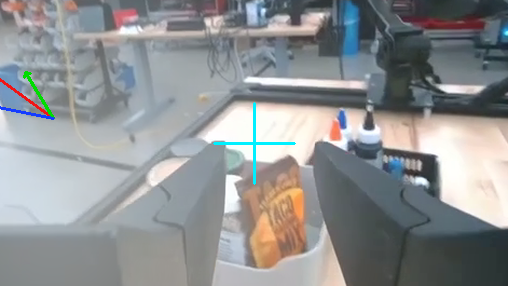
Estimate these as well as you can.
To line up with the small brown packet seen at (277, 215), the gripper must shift right.
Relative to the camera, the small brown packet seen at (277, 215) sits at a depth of 32.7 centimetres.
